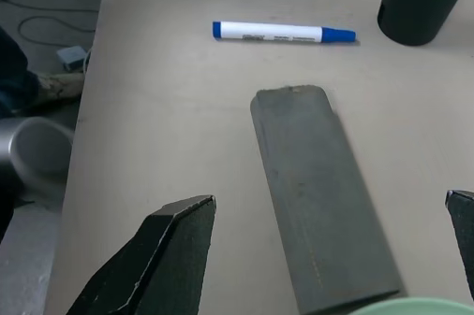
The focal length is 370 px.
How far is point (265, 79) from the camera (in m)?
0.291
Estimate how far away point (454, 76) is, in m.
0.309
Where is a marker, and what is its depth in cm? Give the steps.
Position in the image: (223, 30)
Opposite edges: (212, 29), (355, 36)
Apparent span = sqrt((355 - 212)^2 + (36 - 29)^2) = 143 px
True span: about 11.9 cm
Distance = focal length * true span / apparent span = 370 * 11.9 / 143 = 30.8 cm
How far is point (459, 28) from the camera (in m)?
0.340
